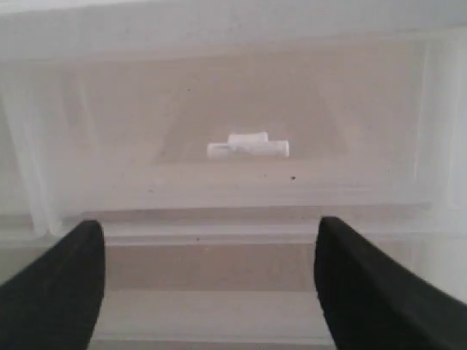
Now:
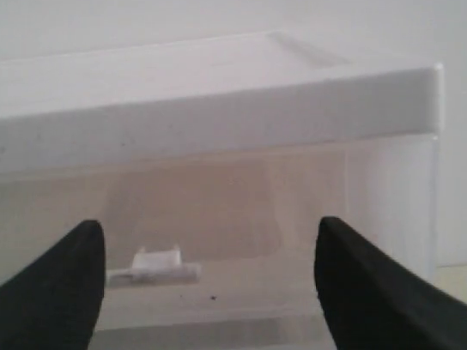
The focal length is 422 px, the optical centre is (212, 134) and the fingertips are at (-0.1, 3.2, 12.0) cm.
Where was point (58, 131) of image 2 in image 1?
[175, 15]
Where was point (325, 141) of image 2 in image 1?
[410, 31]
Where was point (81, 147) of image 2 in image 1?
[193, 31]
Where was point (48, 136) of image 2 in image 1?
[165, 19]
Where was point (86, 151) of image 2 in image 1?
[197, 34]
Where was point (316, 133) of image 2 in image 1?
[402, 23]
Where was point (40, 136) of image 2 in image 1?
[159, 19]
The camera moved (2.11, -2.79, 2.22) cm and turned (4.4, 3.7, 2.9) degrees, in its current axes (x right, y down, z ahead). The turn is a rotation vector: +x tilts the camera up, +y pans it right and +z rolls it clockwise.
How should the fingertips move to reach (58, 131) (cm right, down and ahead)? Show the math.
Same point in image 1: (175, 15)
Lens distortion: small
Without the rotation = (175, 15) rotated by (-4.4, -3.7, -2.9) degrees = (143, 51)
Disparity in x = 143 − 58 = 85 px
Pixels from centre = 143 − 212 = -69 px
Depth = (focal length × move right − pixels from centre × move ahead) ÷ disparity = (422 × 2.11 − (-69) × 2.22) ÷ 85 = (890.42 − (-153.18)) ÷ 85 = 1043.6 ÷ 85 = 12.3 cm
Right of the camera = (x − centre x) × depth ÷ focal length = (58 − 212) × 12.3 ÷ 422 = -4.5 cm
Down from the camera = (y − centre y) × depth ÷ focal length = (131 − 134) × 12.3 ÷ 422 = -0.1 cm
From the fingertips = (right, down, depth) − fingertips = (-4.5, -0.1, 12.3) − (-0.1, 3.2, 12.0) = (-4.4, -3.3, 0.3) cm
If I closed now, would that point be between the fingertips? no
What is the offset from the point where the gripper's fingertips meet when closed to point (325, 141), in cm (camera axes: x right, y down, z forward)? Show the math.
Same point in image 1: (410, 31)
Lens distortion: small
Without the rotation = (410, 31) rotated by (-4.4, -3.7, -2.9) degrees = (370, 58)
Disparity in y = 58 − 141 = -83 px
Pixels from centre = 58 − 134 = -76 px
Depth = (focal length × move down − pixels from centre × move ahead) ÷ disparity = (422 × (-2.79) − (-76) × 2.22) ÷ (-83) = (-1177.38 − (-168.72)) ÷ (-83) = -1008.66 ÷ (-83) = 12.2 cm
Right of the camera = (x − centre x) × depth ÷ focal length = (325 − 212) × 12.2 ÷ 422 = 3.3 cm
Down from the camera = (y − centre y) × depth ÷ focal length = (141 − 134) × 12.2 ÷ 422 = 0.2 cm
From the fingertips = (right, down, depth) − fingertips = (3.3, 0.2, 12.2) − (-0.1, 3.2, 12.0) = (3.4, -3.0, 0.2) cm
If I closed now, would that point be between the fingertips? no
